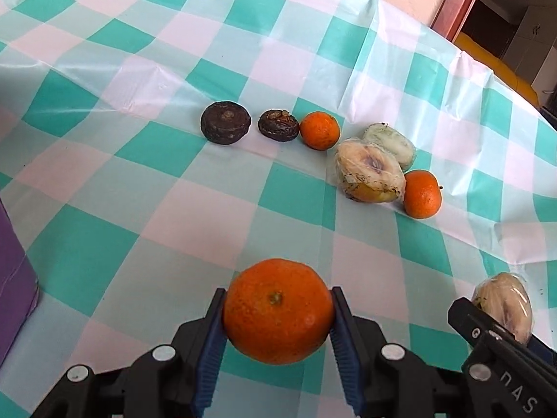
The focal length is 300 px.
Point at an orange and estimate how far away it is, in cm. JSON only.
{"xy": [280, 312], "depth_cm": 9.4}
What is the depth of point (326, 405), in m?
0.12
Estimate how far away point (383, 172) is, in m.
0.23
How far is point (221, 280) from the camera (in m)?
0.15
